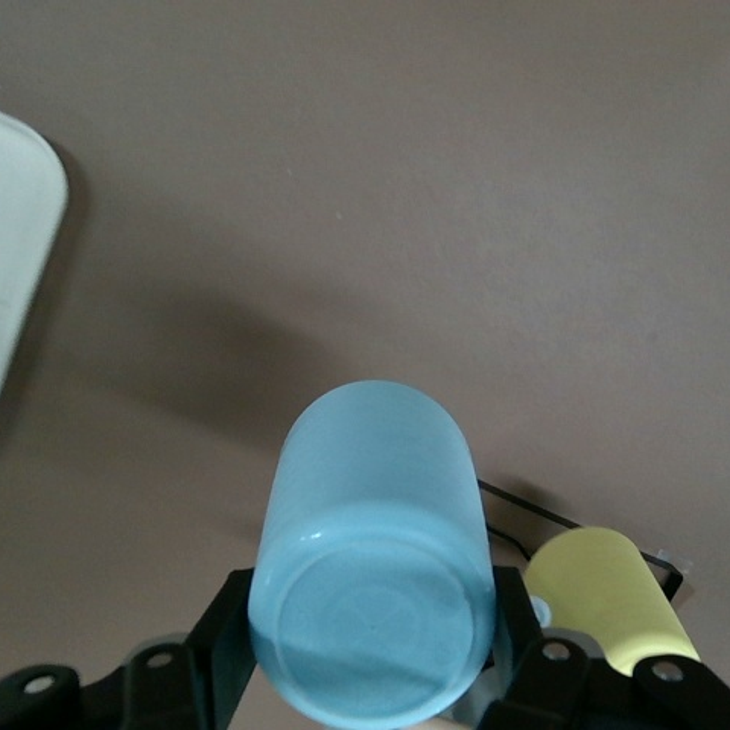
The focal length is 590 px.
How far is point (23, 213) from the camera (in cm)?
34.0
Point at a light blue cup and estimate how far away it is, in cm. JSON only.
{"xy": [370, 612], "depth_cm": 12.6}
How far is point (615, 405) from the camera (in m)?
0.413
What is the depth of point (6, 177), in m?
0.335
